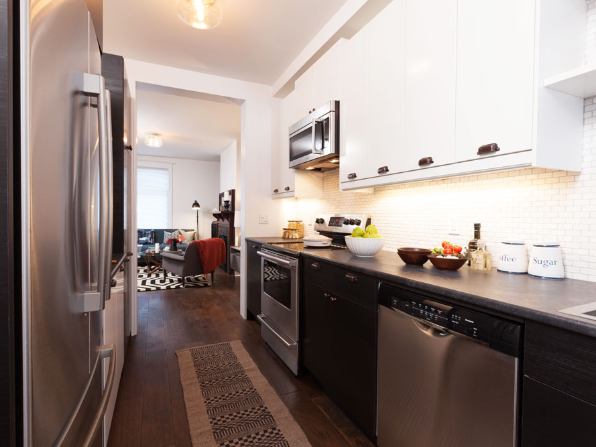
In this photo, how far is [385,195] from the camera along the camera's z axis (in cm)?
236

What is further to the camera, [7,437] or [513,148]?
[513,148]

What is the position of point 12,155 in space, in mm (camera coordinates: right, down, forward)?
(-522, -123, 526)

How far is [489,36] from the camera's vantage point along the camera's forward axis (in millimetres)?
1284

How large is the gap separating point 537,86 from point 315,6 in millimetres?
1750

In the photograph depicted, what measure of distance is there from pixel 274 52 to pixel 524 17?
2.19m

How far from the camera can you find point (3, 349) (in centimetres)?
52

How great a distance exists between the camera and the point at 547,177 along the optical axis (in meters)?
1.39

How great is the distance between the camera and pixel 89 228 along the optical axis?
891mm

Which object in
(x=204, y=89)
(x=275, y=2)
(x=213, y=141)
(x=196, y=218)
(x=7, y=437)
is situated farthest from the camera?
(x=196, y=218)

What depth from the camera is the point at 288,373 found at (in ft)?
7.45

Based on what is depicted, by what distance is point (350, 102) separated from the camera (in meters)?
2.19

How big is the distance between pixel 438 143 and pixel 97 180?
1.49 m

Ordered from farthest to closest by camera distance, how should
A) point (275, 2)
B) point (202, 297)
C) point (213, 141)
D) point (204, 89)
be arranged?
1. point (213, 141)
2. point (202, 297)
3. point (204, 89)
4. point (275, 2)

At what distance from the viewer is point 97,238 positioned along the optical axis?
1.00 metres

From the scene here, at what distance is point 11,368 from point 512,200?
1894 mm

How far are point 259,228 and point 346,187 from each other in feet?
4.95

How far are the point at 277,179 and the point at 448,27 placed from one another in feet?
7.43

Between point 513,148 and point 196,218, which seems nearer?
point 513,148

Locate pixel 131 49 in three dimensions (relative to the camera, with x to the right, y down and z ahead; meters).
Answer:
(-1.57, -1.63, 2.76)

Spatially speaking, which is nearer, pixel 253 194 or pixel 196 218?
pixel 253 194

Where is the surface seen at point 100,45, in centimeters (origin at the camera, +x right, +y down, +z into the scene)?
(-84, -76, 124)

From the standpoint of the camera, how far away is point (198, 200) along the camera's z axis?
823cm
